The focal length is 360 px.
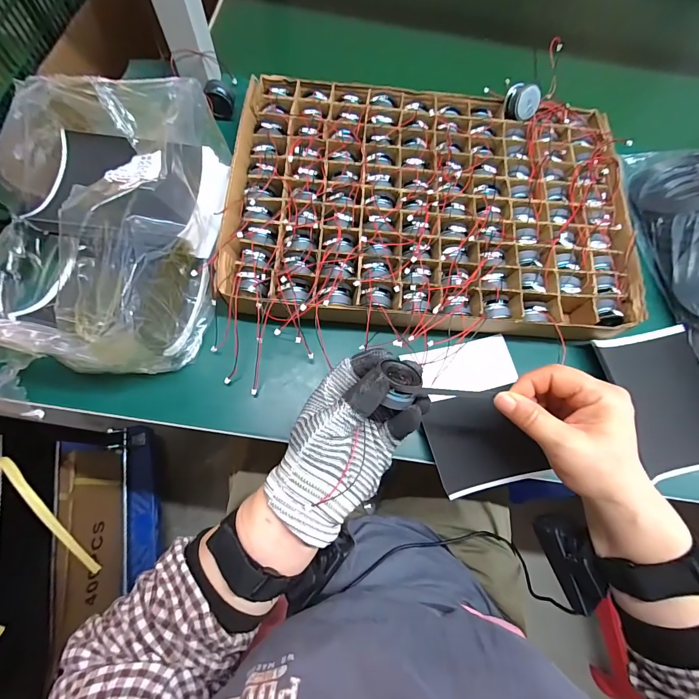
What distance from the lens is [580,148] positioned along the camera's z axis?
427mm

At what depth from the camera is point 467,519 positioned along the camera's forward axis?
46.7 cm

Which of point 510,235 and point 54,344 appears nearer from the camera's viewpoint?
point 54,344

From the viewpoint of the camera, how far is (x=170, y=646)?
0.241m

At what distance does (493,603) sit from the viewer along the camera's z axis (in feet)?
1.345

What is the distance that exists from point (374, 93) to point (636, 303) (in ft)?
1.214

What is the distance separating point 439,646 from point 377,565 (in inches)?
5.77

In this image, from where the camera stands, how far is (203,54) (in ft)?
1.359

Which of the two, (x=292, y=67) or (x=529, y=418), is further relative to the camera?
(x=292, y=67)

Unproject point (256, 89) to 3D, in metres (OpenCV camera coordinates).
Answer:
(-0.106, -0.298, 0.416)

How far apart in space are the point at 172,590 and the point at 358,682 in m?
0.135

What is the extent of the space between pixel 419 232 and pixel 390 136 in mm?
130

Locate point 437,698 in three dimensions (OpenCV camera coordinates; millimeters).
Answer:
(51, 201, 209)

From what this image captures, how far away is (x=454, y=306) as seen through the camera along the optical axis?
0.352 metres

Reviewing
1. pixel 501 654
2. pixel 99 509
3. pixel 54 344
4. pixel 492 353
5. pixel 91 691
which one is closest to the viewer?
pixel 91 691

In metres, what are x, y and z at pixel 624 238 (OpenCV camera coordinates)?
(0.295, -0.119, 0.390)

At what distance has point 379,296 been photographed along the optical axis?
0.362 meters

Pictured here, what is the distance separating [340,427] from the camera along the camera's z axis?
0.828 feet

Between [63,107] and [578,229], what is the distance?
522 millimetres

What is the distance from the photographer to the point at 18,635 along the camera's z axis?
523 millimetres

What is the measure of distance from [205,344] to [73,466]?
551mm

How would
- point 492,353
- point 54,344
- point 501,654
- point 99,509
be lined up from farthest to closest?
point 99,509
point 492,353
point 54,344
point 501,654

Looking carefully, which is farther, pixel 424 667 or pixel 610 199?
pixel 610 199
